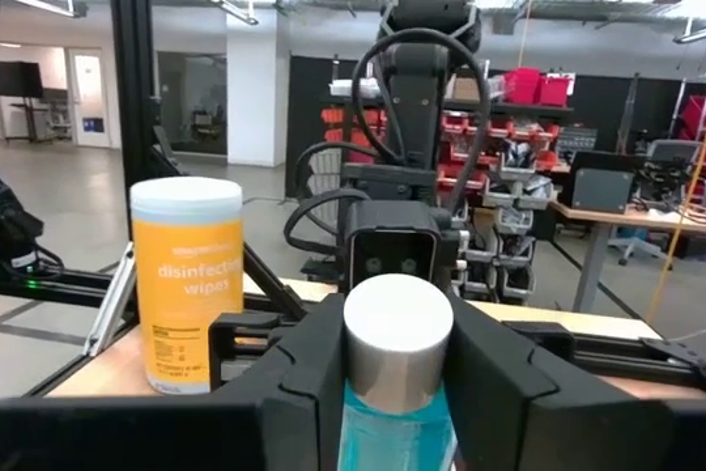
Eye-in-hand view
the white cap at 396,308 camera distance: 0.085 metres.
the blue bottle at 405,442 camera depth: 0.091 metres.
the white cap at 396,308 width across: 0.019 metres.
